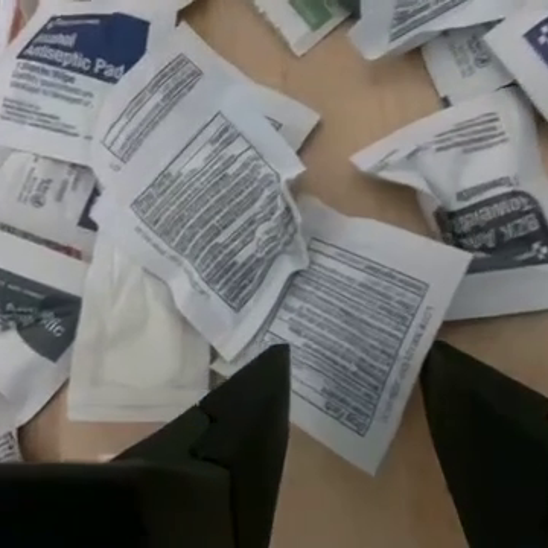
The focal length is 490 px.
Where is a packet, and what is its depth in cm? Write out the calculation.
Pixel: (465, 157)
Edges: (430, 116), (539, 309)
Apparent span = √((539 - 430)² + (309 - 116)²) = 222 px
Actual span ≈ 5.3 cm
Distance from the camera = focal length · actual span / apparent span = 490 · 5.3 / 222 = 11.7 cm
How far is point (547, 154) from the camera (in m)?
0.121
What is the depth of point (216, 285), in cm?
12.8
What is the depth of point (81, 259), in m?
0.135
